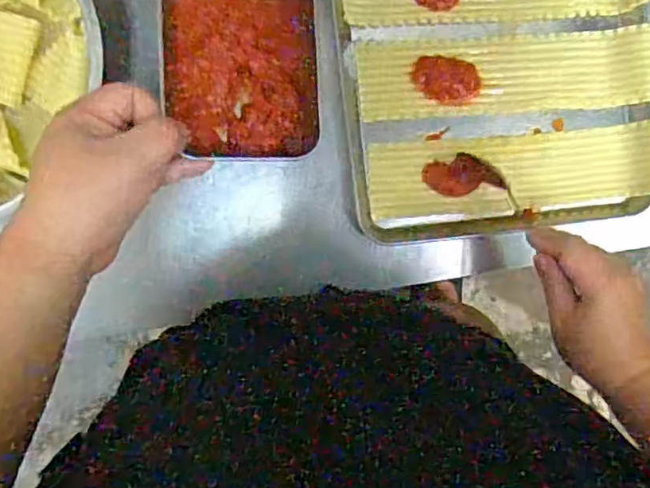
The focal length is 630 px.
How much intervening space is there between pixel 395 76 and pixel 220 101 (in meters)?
0.191

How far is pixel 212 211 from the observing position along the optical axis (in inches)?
22.39

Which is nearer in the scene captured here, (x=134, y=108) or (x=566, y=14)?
(x=134, y=108)

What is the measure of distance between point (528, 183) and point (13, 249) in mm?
427

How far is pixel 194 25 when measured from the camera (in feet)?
1.464

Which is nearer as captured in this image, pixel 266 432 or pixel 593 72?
pixel 266 432

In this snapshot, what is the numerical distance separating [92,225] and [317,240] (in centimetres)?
24.3

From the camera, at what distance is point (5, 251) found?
14.43 inches

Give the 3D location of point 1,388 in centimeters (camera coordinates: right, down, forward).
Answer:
(-16.1, 7.4, 35.1)

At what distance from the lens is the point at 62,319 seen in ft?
1.271

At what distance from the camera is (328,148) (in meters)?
0.577

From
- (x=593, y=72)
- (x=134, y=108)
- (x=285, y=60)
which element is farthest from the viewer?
(x=593, y=72)

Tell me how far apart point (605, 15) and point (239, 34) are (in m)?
0.353

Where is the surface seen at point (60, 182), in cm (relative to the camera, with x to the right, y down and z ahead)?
(-14.1, -3.4, 36.8)

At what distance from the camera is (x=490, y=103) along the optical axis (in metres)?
0.580

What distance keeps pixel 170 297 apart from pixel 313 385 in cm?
18.8

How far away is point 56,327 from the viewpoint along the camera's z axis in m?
0.385

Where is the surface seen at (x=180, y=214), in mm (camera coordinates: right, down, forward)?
(-120, -26, 562)

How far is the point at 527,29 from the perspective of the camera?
0.580 m

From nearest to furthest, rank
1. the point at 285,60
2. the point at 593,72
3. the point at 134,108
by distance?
the point at 134,108
the point at 285,60
the point at 593,72

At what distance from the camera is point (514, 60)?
1.898 feet

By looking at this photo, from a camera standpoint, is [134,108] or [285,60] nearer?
[134,108]

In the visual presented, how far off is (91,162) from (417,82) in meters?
0.316
